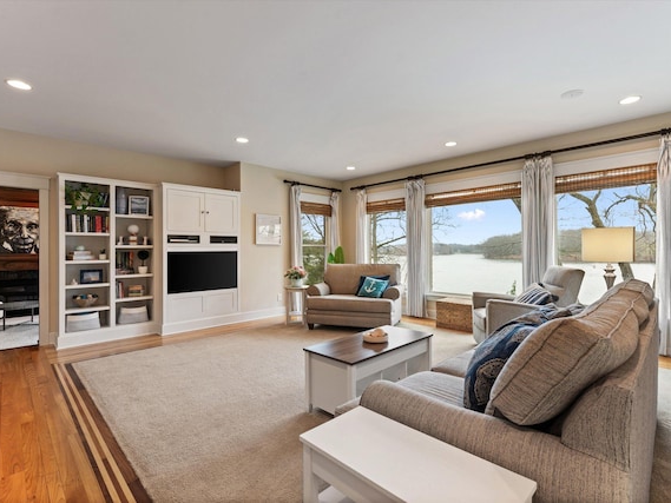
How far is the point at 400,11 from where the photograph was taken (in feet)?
6.87

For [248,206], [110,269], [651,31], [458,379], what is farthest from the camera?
[248,206]

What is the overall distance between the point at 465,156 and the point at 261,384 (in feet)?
14.3

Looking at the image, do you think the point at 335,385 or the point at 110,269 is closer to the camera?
the point at 335,385

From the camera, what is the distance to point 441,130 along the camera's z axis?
4.19 m

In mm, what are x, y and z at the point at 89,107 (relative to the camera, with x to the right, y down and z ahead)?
(-2448, -1431, 3537)

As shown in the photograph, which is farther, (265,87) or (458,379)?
(265,87)

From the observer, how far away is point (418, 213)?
229 inches

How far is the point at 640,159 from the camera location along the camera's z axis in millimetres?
3799

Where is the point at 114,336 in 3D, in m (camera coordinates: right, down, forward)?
(-2.90, 1.12, 4.68)

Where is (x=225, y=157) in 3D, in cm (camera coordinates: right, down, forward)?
(-168, -145, 542)

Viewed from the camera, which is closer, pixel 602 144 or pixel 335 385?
pixel 335 385

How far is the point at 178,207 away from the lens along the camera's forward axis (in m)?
5.05

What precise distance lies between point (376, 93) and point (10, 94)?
3.36 m

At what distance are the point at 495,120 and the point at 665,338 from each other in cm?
295

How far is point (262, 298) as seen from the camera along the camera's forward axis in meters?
5.99

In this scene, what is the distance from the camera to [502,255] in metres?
5.09

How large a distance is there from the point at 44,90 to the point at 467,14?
11.6 ft

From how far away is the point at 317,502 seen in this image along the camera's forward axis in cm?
119

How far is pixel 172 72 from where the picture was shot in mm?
2843

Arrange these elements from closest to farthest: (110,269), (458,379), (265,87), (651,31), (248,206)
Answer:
(458,379) < (651,31) < (265,87) < (110,269) < (248,206)

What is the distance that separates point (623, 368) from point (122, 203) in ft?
17.8

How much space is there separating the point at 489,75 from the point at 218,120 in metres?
2.77
